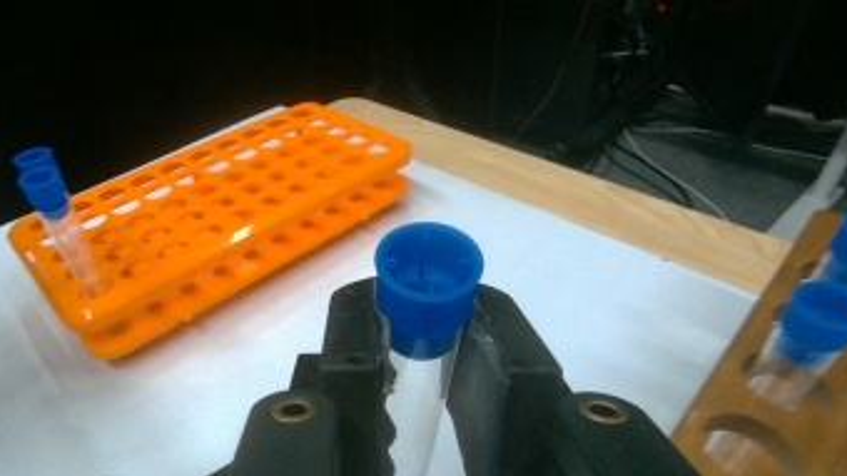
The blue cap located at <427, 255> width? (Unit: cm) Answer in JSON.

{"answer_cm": 1.2}

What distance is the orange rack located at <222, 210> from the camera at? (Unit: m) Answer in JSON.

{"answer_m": 0.328}

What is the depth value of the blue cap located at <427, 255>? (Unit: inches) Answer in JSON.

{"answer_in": 2.9}

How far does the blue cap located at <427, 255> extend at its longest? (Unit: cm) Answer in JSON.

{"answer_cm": 1.9}

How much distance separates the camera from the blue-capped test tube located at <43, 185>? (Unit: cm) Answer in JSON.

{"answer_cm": 23.1}

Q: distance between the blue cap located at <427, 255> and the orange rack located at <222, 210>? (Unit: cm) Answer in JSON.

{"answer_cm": 27.6}

